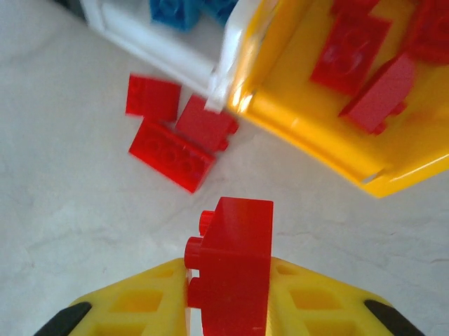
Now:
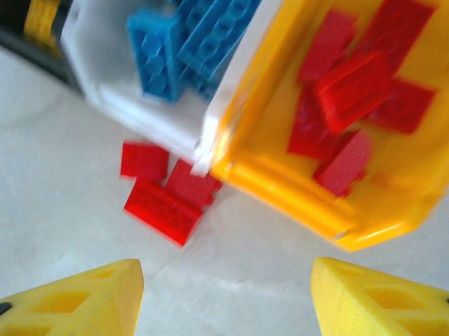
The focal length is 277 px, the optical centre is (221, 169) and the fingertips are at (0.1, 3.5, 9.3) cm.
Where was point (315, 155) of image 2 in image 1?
[344, 89]
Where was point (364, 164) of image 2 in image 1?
[405, 94]
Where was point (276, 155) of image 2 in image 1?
[299, 93]
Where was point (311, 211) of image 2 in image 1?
[339, 151]
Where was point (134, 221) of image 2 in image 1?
[139, 167]
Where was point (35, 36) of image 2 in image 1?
out of view
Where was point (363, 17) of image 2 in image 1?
out of view
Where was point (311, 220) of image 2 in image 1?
[337, 162]
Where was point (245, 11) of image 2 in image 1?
out of view
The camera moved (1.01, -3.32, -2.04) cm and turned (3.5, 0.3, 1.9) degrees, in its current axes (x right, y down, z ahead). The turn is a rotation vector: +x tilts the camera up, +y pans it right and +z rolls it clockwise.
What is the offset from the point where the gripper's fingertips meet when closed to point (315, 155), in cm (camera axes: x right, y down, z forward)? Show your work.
In image 1: (344, 89)
Lens distortion: small
With the camera's turn undone = (344, 89) rotated by (-3.5, -0.3, -1.9) degrees = (338, 103)
Disparity in y = 103 - 155 = -52 px
Pixels from centre = 103 - 169 = -66 px
Depth = (focal length · move down - pixels from centre · move ahead) / disparity = (277 · (-3.32) - (-66) · (-2.04)) / (-52) = (-919.64 - 134.64) / (-52) = -1054.28 / (-52) = 20.3 cm
Right of the camera = (x - centre x) · depth / focal length = (315 - 221) · 20.3 / 277 = 6.9 cm
Down from the camera = (y - centre y) · depth / focal length = (155 - 169) · 20.3 / 277 = -1.0 cm
From the fingertips = (right, down, depth) - fingertips = (6.9, -1.0, 20.3) - (0.1, 3.5, 9.3) = (6.8, -4.5, 11.0) cm
Between the fingers? no
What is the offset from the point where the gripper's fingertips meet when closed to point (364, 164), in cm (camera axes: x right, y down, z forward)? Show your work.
In image 1: (405, 94)
Lens distortion: small
With the camera's turn undone = (405, 94) rotated by (-3.5, -0.3, -1.9) degrees = (398, 106)
Disparity in y = 106 - 164 = -58 px
Pixels from centre = 106 - 169 = -63 px
Depth = (focal length · move down - pixels from centre · move ahead) / disparity = (277 · (-3.32) - (-63) · (-2.04)) / (-58) = (-919.64 - 128.52) / (-58) = -1048.16 / (-58) = 18.1 cm
Right of the camera ≈ 9.5 cm
Down from the camera ≈ -0.3 cm
From the fingertips = (right, down, depth) - fingertips = (9.5, -0.3, 18.1) - (0.1, 3.5, 9.3) = (9.4, -3.8, 8.8) cm
Between the fingers? no
